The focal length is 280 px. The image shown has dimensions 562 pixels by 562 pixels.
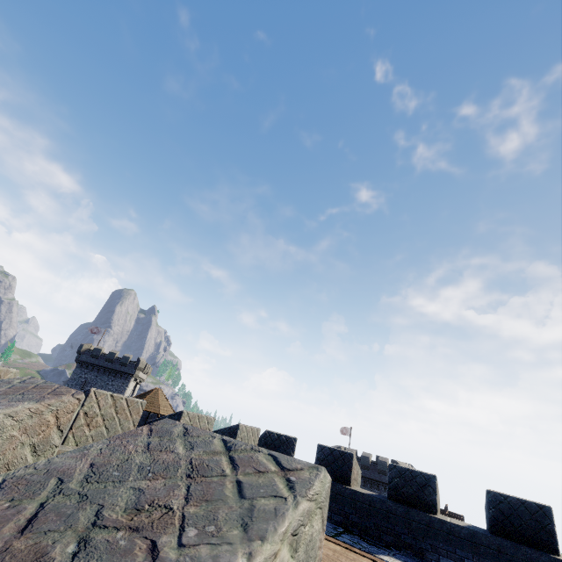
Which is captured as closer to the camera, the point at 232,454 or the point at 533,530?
the point at 232,454

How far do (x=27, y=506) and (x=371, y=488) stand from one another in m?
52.6

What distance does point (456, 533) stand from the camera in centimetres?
746

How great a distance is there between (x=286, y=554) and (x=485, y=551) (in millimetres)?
9801

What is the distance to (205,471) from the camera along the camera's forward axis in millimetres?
1417

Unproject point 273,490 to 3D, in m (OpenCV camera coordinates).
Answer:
(-0.03, 0.95, 1.28)

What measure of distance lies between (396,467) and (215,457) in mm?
9781

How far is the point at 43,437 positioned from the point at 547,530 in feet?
35.8

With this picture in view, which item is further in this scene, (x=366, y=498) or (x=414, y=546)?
(x=366, y=498)

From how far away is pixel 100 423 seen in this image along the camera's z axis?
554 centimetres

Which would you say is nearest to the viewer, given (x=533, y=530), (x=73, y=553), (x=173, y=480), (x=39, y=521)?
(x=73, y=553)

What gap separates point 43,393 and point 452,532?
1009 cm

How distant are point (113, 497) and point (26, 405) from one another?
1903 mm

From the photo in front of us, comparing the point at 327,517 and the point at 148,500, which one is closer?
the point at 148,500

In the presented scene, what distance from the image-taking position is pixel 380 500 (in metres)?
8.51

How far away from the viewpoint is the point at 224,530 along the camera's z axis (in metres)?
1.03

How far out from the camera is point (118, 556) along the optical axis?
91cm

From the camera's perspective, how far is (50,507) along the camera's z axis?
1129 millimetres

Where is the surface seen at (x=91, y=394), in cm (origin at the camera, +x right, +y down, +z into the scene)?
(-365, 220, 543)

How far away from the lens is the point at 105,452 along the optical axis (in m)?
1.59

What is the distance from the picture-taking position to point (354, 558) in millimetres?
6410

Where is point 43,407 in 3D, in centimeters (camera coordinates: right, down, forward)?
(-210, 112, 249)

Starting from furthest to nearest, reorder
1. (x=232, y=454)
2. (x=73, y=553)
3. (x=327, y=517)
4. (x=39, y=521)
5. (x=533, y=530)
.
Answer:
(x=327, y=517) → (x=533, y=530) → (x=232, y=454) → (x=39, y=521) → (x=73, y=553)
